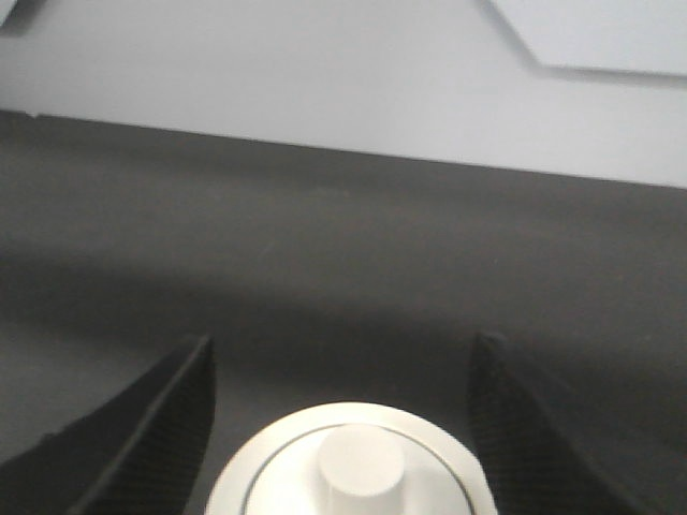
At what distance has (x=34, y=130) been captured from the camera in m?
0.742

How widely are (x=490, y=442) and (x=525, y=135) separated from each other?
593 millimetres

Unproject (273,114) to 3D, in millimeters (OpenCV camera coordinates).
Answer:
(-98, -176, 714)

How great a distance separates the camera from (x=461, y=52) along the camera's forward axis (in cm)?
61.4

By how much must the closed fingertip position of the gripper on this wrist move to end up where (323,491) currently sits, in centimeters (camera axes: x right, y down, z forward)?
(-0.6, 3.3, 1.5)

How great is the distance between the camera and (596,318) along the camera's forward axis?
1.228 ft

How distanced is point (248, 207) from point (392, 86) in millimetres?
256

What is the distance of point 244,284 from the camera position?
39.4cm

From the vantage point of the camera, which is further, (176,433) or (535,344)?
(535,344)

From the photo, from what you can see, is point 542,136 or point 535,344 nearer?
point 535,344

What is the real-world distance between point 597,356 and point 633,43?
38.5cm

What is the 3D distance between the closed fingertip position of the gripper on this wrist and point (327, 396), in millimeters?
180

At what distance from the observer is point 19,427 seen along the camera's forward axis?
26.5cm

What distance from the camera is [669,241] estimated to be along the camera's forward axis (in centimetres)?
49.0

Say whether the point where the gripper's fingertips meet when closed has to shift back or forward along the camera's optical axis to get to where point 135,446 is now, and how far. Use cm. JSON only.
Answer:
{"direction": "back", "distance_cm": 4.6}

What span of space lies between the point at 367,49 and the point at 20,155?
1.443 feet

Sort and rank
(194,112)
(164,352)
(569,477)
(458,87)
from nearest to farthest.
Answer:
1. (569,477)
2. (164,352)
3. (458,87)
4. (194,112)

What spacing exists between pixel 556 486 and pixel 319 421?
0.327ft

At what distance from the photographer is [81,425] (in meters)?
0.077

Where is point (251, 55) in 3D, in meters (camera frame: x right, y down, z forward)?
(-0.122, -0.244, 0.682)

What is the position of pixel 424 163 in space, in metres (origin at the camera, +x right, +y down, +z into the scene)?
(0.100, -0.102, 0.669)

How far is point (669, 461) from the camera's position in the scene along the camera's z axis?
2.76 inches

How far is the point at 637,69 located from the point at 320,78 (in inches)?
14.16

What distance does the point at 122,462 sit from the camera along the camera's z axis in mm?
69

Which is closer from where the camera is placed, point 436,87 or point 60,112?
point 436,87

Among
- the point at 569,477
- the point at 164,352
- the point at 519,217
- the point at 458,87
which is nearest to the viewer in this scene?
the point at 569,477

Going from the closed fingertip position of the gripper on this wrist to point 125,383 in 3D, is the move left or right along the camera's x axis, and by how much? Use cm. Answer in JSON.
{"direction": "left", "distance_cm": 12.3}
